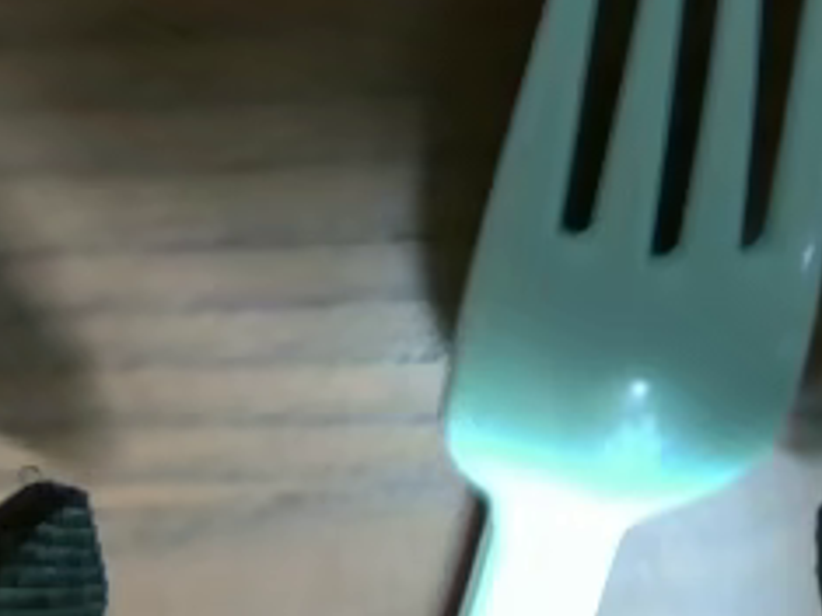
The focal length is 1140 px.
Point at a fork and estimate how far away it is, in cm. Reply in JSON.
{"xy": [634, 344], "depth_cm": 7.7}
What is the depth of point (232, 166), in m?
0.085
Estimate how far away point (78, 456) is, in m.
0.102
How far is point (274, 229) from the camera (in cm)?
8.8
